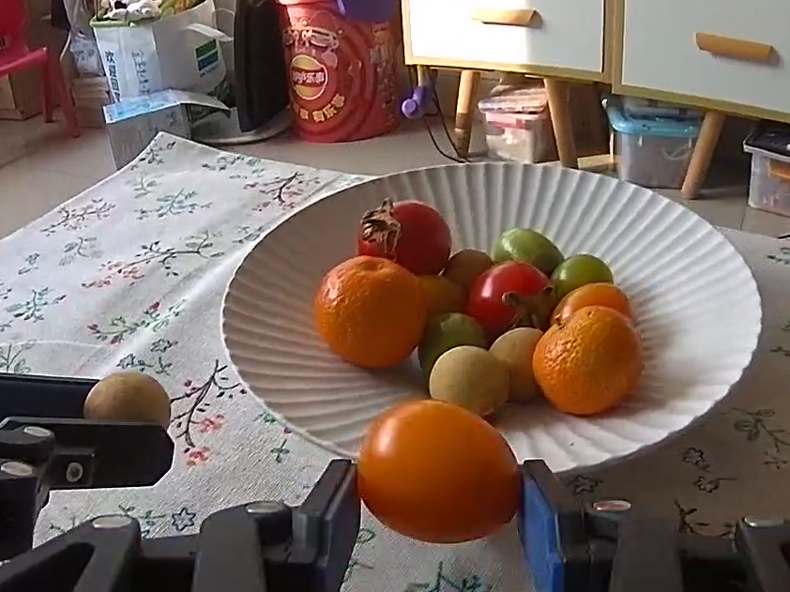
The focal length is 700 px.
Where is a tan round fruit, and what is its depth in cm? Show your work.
Location: (470, 378)
Edges: (434, 365), (508, 391)
Size in the image = sqrt((508 - 434)^2 + (391 - 365)^2) = 78 px
Physical size: about 2.6 cm
Distance from the camera = focal length * physical size / size in the image = 700 * 2.6 / 78 = 23.3 cm
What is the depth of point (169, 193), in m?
0.461
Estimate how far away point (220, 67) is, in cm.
157.9
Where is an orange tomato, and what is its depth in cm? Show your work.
Location: (439, 475)
Edges: (438, 401), (438, 542)
Size in the image = 542 - 401 = 141 px
Physical size: about 2.8 cm
Distance from the camera = focal length * physical size / size in the image = 700 * 2.8 / 141 = 13.9 cm
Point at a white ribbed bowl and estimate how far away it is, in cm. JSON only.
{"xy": [694, 297], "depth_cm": 26.7}
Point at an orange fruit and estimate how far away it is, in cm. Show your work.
Location: (372, 301)
Edges: (317, 292), (423, 331)
Size in the image = sqrt((423 - 317)^2 + (331 - 292)^2) = 113 px
Physical size: about 4.1 cm
Distance from the camera = focal length * physical size / size in the image = 700 * 4.1 / 113 = 25.4 cm
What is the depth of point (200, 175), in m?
0.486
